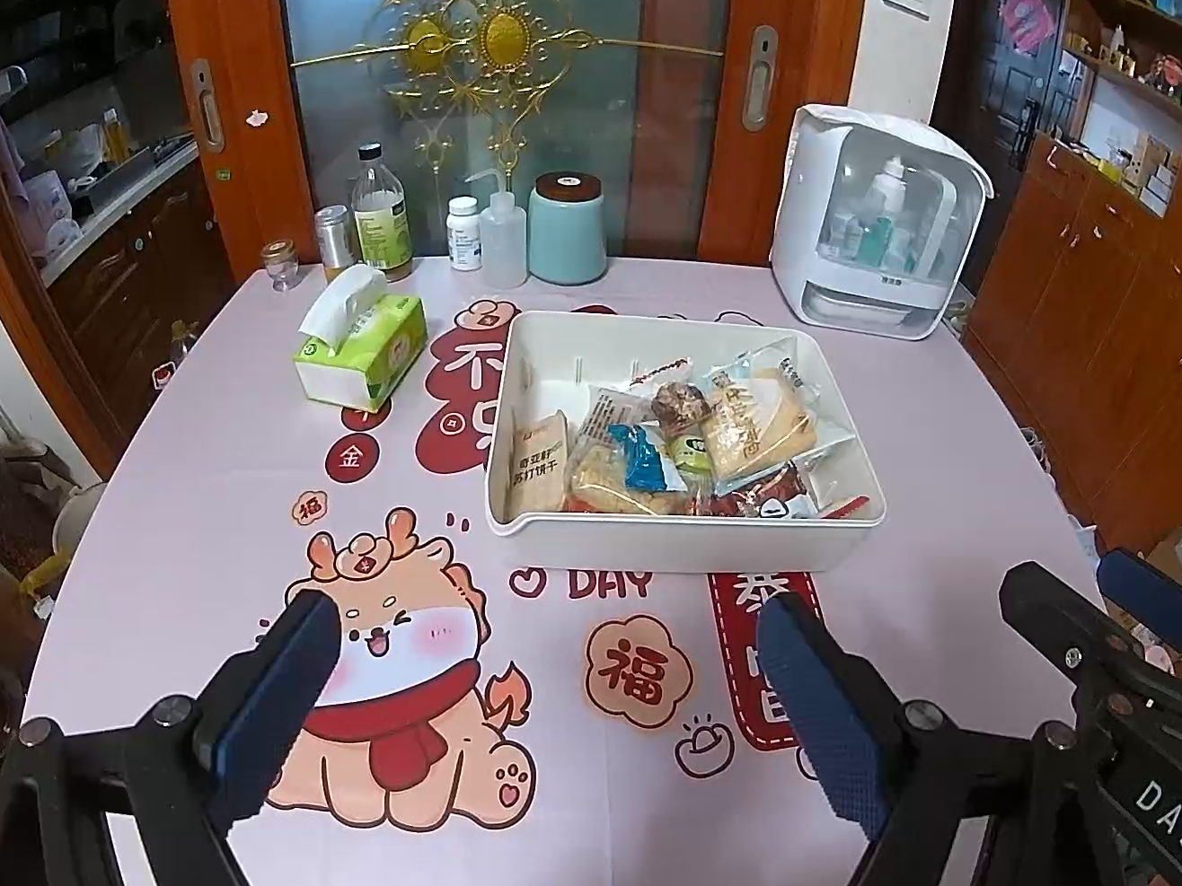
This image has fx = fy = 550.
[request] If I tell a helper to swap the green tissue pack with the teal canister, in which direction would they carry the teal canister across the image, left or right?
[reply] left
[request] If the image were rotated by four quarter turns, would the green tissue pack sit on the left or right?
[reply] left
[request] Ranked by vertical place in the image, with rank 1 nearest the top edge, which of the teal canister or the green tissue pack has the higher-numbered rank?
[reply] the green tissue pack
